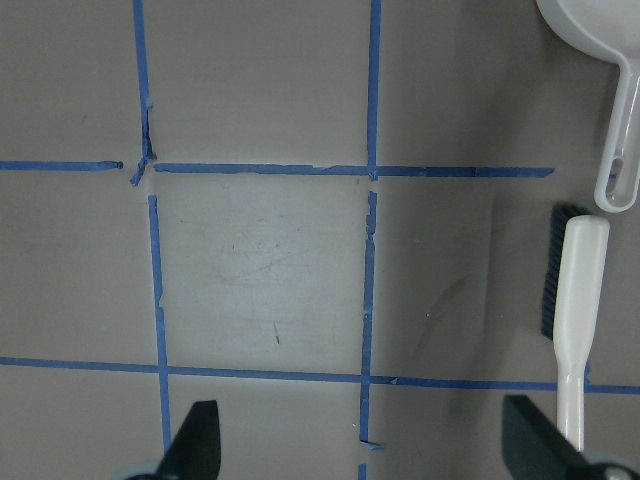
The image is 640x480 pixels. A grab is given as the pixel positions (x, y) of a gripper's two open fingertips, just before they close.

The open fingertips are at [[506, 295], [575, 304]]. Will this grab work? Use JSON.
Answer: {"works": false, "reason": "finger_hits_object"}

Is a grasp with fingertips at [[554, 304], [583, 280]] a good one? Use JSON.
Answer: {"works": false, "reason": "too_narrow"}

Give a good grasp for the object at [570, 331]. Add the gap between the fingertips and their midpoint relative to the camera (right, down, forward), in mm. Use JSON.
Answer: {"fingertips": [[531, 301], [597, 334]], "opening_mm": 77, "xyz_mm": [247, 78, 474]}

